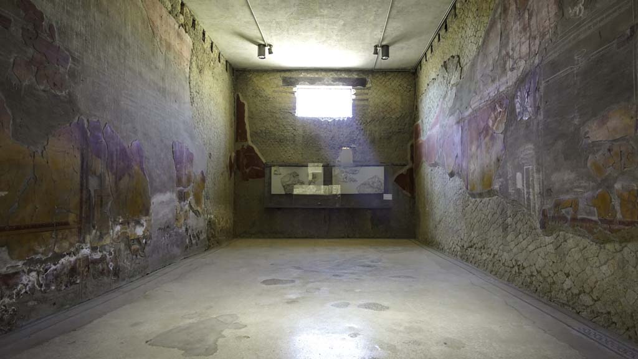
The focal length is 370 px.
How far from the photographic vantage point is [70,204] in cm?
280

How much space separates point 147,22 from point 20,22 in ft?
5.62

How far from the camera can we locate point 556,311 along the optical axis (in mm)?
2598

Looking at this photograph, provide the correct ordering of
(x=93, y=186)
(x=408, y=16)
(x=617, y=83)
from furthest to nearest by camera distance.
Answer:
(x=408, y=16) → (x=93, y=186) → (x=617, y=83)

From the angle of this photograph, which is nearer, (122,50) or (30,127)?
(30,127)

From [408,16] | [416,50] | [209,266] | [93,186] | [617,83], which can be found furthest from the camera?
[416,50]

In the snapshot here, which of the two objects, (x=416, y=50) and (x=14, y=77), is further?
(x=416, y=50)

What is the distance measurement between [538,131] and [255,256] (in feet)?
12.1

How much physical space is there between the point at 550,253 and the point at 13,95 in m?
3.85

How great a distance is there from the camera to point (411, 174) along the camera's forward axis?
7566 mm

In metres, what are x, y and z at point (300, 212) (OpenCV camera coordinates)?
(-0.38, 0.67, 7.57)

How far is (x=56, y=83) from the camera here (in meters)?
2.64

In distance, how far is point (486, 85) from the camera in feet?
13.0

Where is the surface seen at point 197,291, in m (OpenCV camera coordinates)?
(-1.04, 0.97, 3.18)

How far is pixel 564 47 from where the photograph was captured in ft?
8.68

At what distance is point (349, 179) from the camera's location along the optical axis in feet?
24.6

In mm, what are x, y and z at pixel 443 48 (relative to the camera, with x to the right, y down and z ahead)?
(1868, -1952, 5543)

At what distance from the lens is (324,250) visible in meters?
5.70

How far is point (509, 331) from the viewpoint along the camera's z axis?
2232 millimetres

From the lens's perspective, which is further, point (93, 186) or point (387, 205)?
point (387, 205)

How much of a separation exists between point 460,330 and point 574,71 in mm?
1897

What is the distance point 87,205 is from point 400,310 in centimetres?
258

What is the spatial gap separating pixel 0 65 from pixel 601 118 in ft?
12.0
